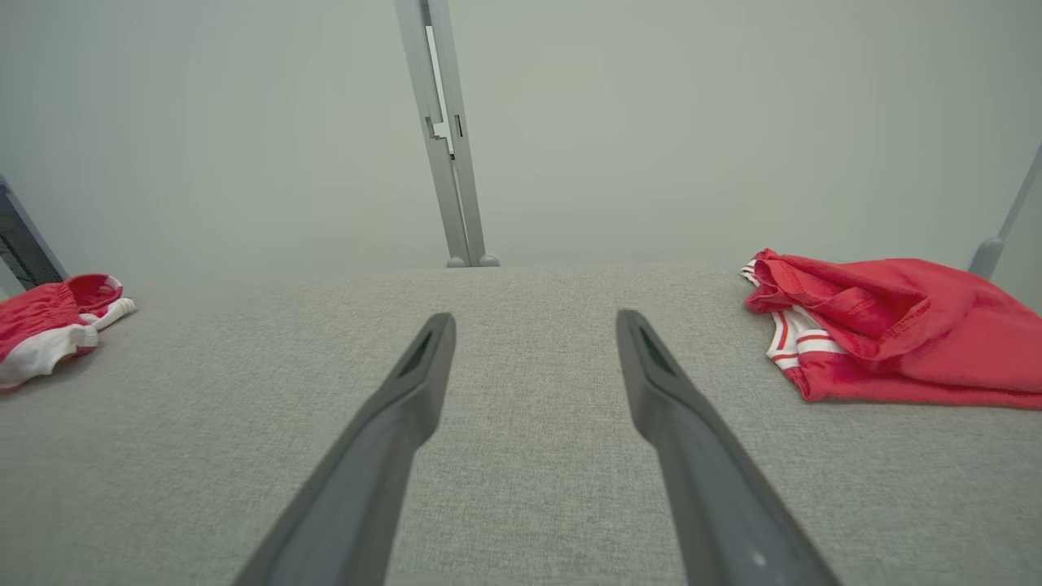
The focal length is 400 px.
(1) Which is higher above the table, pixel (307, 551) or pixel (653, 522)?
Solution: Pixel (307, 551).
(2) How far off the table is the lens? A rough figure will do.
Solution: 20 centimeters.
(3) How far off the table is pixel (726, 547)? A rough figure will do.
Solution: 14 centimeters.
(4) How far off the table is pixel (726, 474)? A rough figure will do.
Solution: 14 centimeters.
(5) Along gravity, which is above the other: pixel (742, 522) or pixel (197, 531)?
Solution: Pixel (742, 522).
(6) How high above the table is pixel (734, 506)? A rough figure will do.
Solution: 14 centimeters.
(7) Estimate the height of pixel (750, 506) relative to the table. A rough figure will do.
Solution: 14 centimeters.
